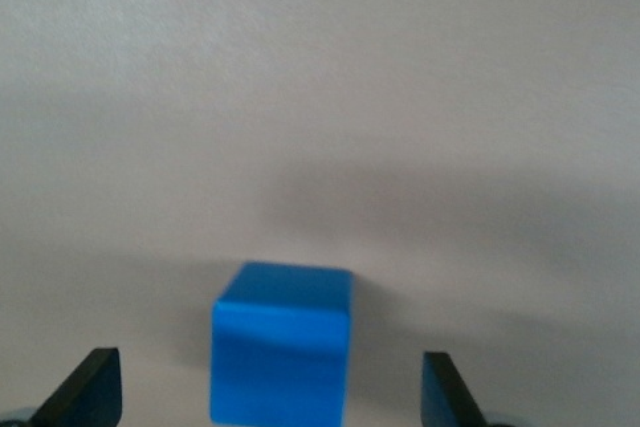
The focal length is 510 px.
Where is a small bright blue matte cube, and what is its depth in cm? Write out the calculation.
Location: (282, 317)
Edges: (213, 343), (348, 353)
Apparent size = sqrt((348 - 213)^2 + (353 - 343)^2) = 135 px
True size ≈ 4.8 cm
Depth = focal length * true size / apparent size = 510 * 4.8 / 135 = 18.1 cm
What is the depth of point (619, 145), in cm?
21.1
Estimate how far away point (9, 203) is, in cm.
23.6
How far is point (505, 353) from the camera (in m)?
0.227
